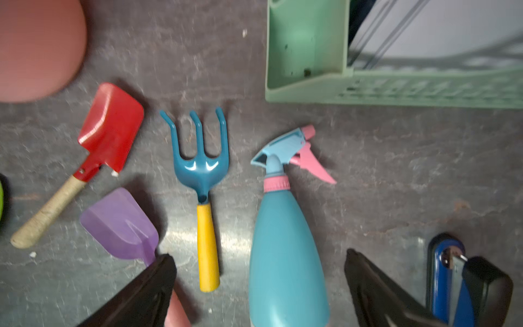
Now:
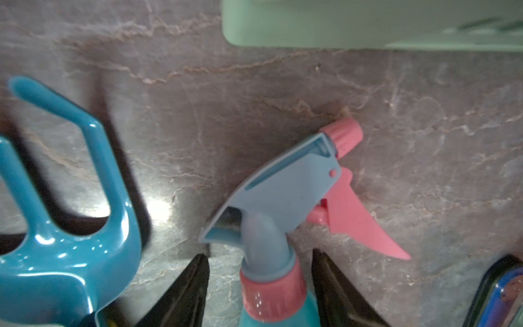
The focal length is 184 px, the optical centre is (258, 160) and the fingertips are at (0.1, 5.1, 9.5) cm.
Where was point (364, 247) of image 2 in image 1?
[326, 196]
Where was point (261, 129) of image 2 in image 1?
[275, 129]
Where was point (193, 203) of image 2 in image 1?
[247, 155]
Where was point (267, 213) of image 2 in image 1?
[275, 155]
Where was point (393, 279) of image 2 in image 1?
[350, 226]
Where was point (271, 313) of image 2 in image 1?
[272, 189]
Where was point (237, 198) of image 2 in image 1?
[265, 148]
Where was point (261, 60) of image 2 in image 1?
[277, 106]
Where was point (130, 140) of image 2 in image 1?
[231, 129]
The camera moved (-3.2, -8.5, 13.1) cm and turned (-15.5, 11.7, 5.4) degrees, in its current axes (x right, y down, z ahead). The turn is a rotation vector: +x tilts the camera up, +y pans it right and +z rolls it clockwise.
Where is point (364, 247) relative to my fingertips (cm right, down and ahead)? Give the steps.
Match in image 1: (326, 196)
Lens distortion: small
With the camera's turn undone = (326, 196) rotated by (15.5, -11.7, -5.4) degrees = (286, 141)
Shift in y = 141 - 247 = -106 px
Pixels from centre = 141 - 160 = -19 px
Depth = (focal length * move down - pixels from centre * move ahead) / shift = (184 * (-8.5) - (-19) * 13.1) / (-106) = (-1564 - (-248.9)) / (-106) = -1315.1 / (-106) = 12.4 cm
Right of the camera: about 7.2 cm
Down from the camera: about 5.5 cm
From the fingertips = (right, down, depth) - fingertips = (7.2, 5.5, 12.4) - (0.1, 5.1, 9.5) = (7.1, 0.4, 2.9) cm
Between the fingers? no
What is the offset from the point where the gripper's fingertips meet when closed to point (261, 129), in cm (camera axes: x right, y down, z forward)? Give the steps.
Match in image 1: (275, 129)
Lens distortion: small, but non-square pixels can throw off triangulation
Estimated depth: about 8.8 cm
Right of the camera = (x - centre x) * depth / focal length = (261 - 258) * 8.8 / 184 = 0.1 cm
Down from the camera = (y - centre y) * depth / focal length = (129 - 160) * 8.8 / 184 = -1.5 cm
From the fingertips = (right, down, depth) - fingertips = (0.1, -1.5, 8.8) - (0.1, 5.1, 9.5) = (0.0, -6.6, -0.7) cm
Between the fingers? no
